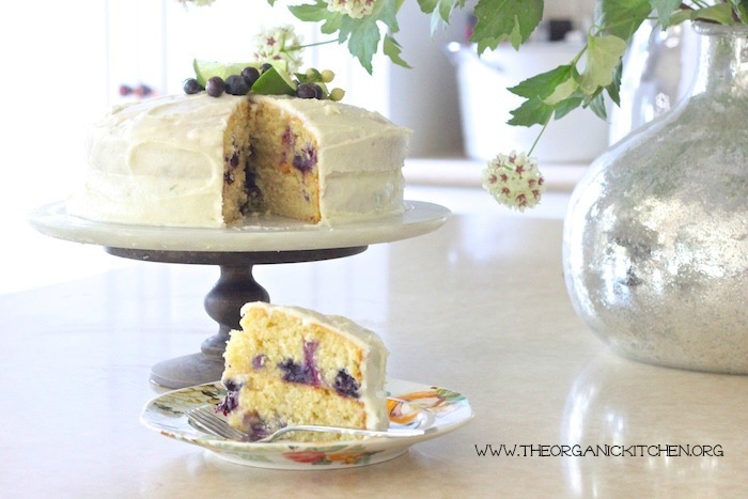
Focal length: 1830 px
<question>What's the range from the camera to the white frosted cake near 240,162? (Unit: feet) A rough figure will do. Format: JSON</question>
<answer>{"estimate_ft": 5}</answer>
<question>Is it the case that the silver fork is closer to the camera than the cake stand? Format: JSON</question>
<answer>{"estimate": true}</answer>
<question>Which is more close to camera, the spot at pixel 140,193 or the floral patterned plate? Format: JSON</question>
<answer>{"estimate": "floral patterned plate"}</answer>
<question>Nearer to camera: the cut slice of cake near 301,373, or the spot at pixel 726,87? Format: JSON</question>
<answer>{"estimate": "cut slice of cake near 301,373"}</answer>
